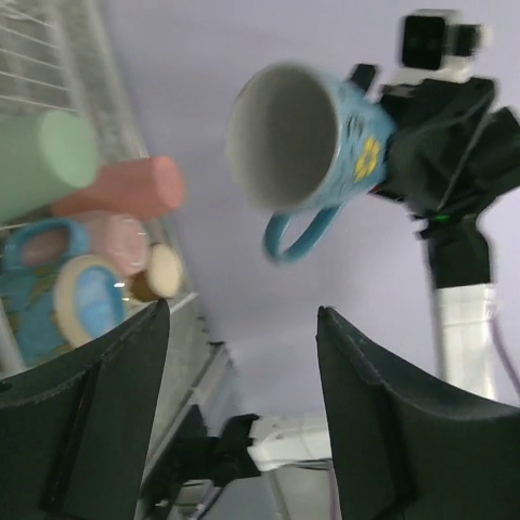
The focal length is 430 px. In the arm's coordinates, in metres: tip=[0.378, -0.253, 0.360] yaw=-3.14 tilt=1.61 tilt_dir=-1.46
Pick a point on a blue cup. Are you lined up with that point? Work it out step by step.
Blue cup: pixel (308, 138)
Where the gripper would land if it went straight down: left of the image
Offset right in the image ≈ 0.009 m
Offset up in the image ≈ 0.124 m
Image right, in the arm's axes = (cos(yaw), sin(yaw)) = (cos(-3.14), sin(-3.14)) = (-1.000, -0.002)
Image up, in the arm's axes = (-sin(yaw), cos(yaw)) = (0.002, -1.000)
Move = offset right · image right + offset up · image up = 0.009 · (-1.000, -0.002) + 0.124 · (0.002, -1.000) = (-0.009, -0.124) m
Goal = tip + move = (0.378, -0.253) + (-0.009, -0.124) = (0.369, -0.377) m
Length of the move = √((-0.009)² + (-0.124)²) = 0.124 m
Lined up (within 0.02 m)? 0.124 ≥ 0.02, so no
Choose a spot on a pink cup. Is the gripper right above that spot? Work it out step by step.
Pink cup: pixel (144, 189)
Where the gripper would land if it went straight down: left of the image
Offset right in the image ≈ 0.080 m
Offset up in the image ≈ 0.273 m
Image right, in the arm's axes = (cos(yaw), sin(yaw)) = (cos(-3.14), sin(-3.14)) = (-1.000, -0.002)
Image up, in the arm's axes = (-sin(yaw), cos(yaw)) = (0.002, -1.000)
Move = offset right · image right + offset up · image up = 0.080 · (-1.000, -0.002) + 0.273 · (0.002, -1.000) = (-0.079, -0.273) m
Goal = tip + move = (0.378, -0.253) + (-0.079, -0.273) = (0.299, -0.526) m
Length of the move = √((-0.079)² + (-0.273)²) = 0.284 m
Lined up (within 0.02 m)? 0.284 ≥ 0.02, so no
